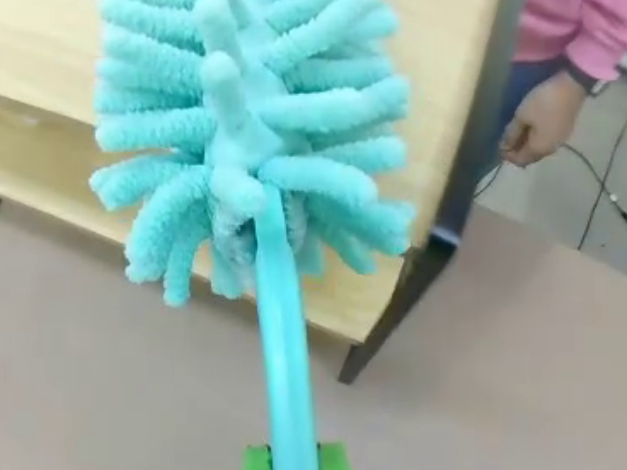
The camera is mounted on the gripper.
the shelf at (43, 12) distance to camera	9.8 inches
the teal fluffy duster at (237, 82) distance to camera	5.2 inches
pixel (2, 189) distance to camera	14.7 inches
